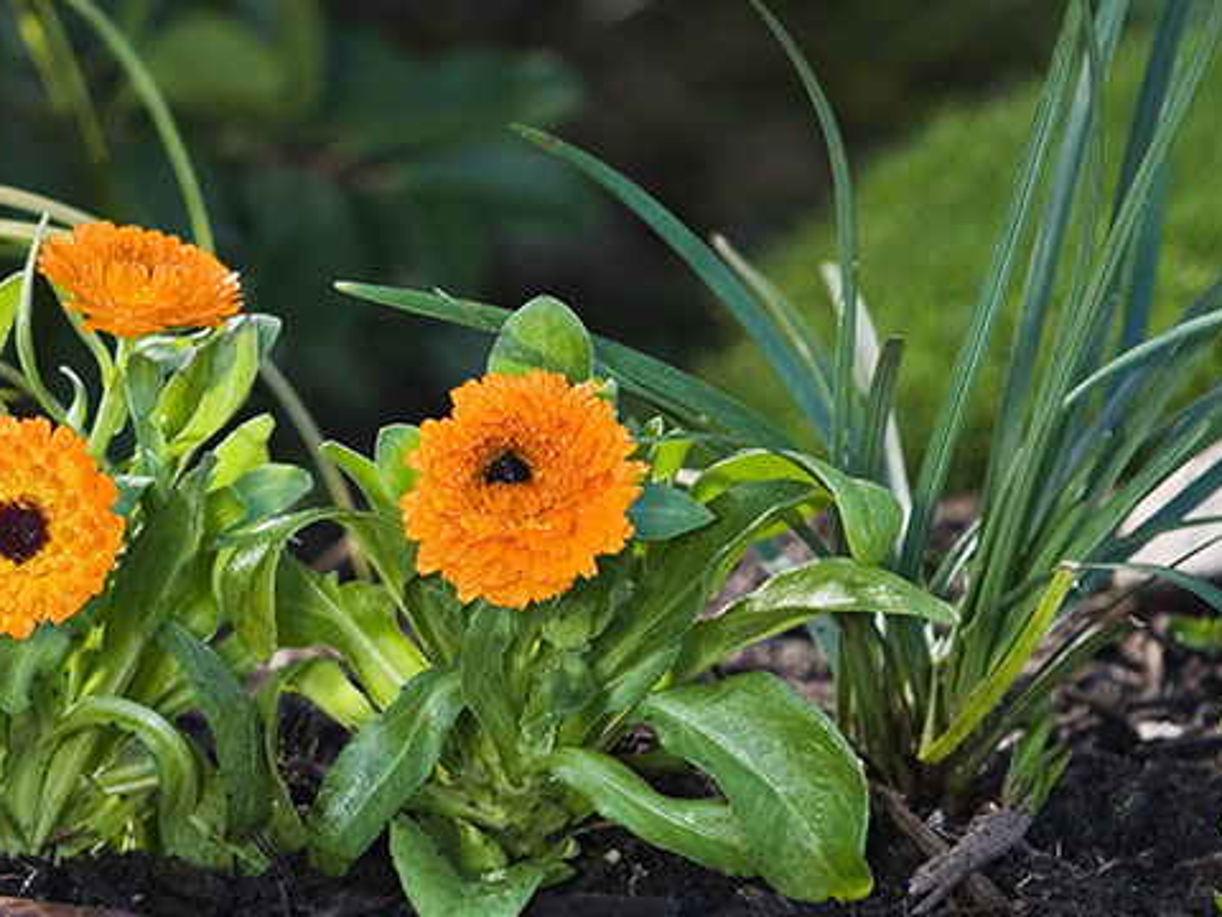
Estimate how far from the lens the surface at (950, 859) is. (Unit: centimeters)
86.6 centimeters
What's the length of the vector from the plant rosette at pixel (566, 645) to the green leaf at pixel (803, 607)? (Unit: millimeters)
70 millimeters
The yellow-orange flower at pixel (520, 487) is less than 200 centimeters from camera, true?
yep
